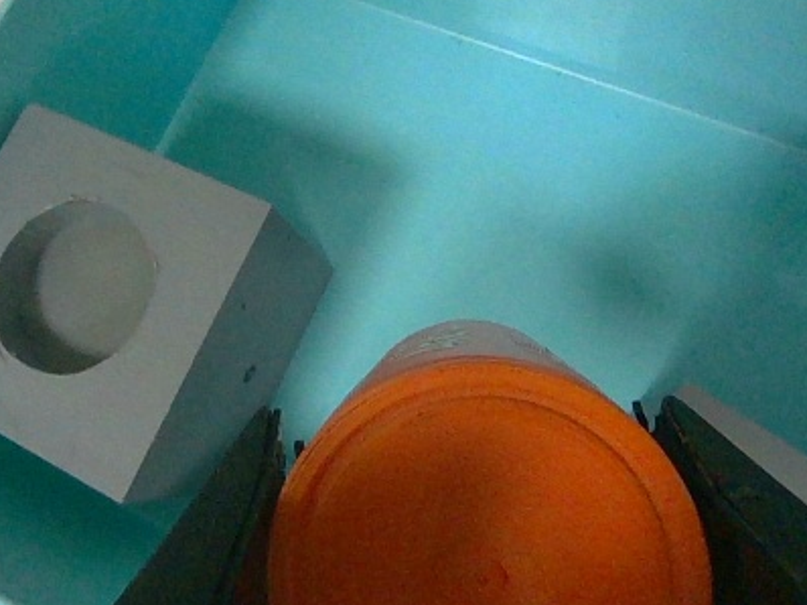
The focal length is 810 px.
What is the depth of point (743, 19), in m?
0.242
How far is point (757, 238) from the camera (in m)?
0.285
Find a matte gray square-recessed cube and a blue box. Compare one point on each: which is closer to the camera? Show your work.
Matte gray square-recessed cube: pixel (114, 305), depth ~ 23.9 cm
Blue box: pixel (682, 137), depth ~ 30.0 cm
Compare the depths: 23.9 < 30.0
Answer: matte gray square-recessed cube
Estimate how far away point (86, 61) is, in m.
0.277
